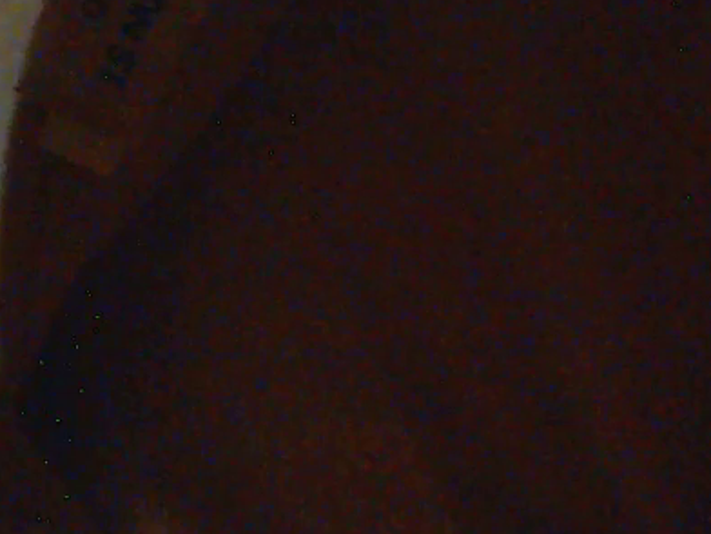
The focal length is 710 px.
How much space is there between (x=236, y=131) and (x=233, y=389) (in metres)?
0.041

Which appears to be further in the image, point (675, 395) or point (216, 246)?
point (216, 246)

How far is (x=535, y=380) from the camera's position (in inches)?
3.93

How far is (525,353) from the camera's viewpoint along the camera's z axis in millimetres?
100

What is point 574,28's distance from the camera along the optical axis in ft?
0.325

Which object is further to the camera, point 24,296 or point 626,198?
point 24,296

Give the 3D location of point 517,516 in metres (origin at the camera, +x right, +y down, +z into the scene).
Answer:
(0.023, 0.036, 0.100)

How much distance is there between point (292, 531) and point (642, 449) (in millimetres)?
54

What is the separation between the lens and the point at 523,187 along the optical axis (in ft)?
0.332

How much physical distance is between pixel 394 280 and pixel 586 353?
0.030 m

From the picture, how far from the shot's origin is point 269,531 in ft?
0.361

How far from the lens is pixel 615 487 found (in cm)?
9.5

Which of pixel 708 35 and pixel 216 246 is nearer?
pixel 708 35

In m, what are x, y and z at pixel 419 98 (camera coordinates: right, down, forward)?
(0.010, -0.025, 0.106)

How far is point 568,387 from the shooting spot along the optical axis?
0.098 metres

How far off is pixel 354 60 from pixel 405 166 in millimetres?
18

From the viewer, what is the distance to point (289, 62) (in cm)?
11.3

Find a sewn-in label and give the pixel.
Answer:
(142, 2)
